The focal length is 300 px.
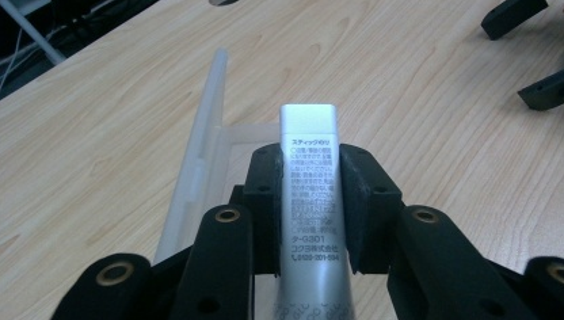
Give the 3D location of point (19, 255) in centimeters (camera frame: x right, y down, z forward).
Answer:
(-19.0, 6.9, 21.2)

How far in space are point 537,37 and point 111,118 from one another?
1.247 ft

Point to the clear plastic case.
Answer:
[198,152]

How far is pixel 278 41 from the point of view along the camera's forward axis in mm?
300

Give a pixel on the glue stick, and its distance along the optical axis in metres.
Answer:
(309, 201), 0.092 metres

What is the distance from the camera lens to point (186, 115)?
10.32 inches

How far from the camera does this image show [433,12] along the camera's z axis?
0.932 feet

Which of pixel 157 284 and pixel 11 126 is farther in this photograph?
pixel 11 126

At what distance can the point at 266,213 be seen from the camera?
7.6 centimetres

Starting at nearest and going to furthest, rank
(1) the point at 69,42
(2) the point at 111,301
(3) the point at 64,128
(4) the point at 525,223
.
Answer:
(2) the point at 111,301 < (4) the point at 525,223 < (3) the point at 64,128 < (1) the point at 69,42

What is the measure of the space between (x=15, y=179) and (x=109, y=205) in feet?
0.351

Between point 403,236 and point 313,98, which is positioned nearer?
point 403,236

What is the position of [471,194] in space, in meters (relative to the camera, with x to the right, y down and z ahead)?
(0.117, 0.021, 0.181)

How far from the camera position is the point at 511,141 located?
0.195 m

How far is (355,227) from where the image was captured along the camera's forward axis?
0.269 ft

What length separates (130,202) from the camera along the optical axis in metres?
0.221

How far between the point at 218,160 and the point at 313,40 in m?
0.160

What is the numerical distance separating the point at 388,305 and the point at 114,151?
9.41 inches

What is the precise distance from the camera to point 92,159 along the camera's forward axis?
252 millimetres
